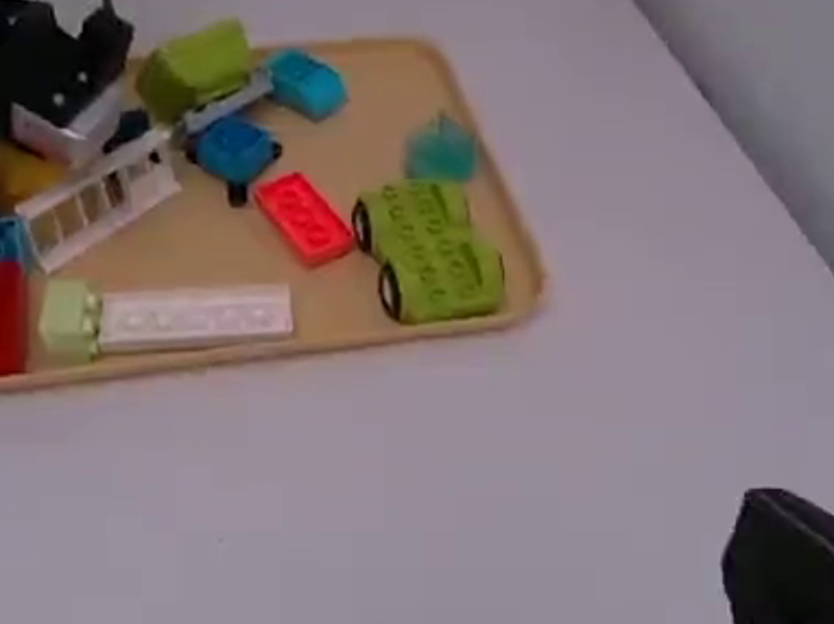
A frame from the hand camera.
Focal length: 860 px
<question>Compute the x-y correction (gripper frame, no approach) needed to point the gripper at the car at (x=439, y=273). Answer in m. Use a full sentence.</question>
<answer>Aligning the claw with the car at (x=439, y=273) in the tool frame takes 0.060 metres to the right and 0.142 metres down.</answer>
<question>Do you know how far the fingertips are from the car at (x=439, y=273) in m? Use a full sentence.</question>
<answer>The distance from the fingertips to the car at (x=439, y=273) is 0.355 metres.</answer>
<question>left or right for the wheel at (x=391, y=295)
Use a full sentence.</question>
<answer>In the photo, the wheel at (x=391, y=295) is found to the right of the gripper.</answer>
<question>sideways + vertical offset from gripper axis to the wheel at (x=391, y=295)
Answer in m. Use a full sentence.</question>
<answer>To center the wheel at (x=391, y=295) on the tool axis, the gripper moves 0.035 metres to the right and 0.151 metres down.</answer>
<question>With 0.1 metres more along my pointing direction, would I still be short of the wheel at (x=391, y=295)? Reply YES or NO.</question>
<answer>YES.</answer>
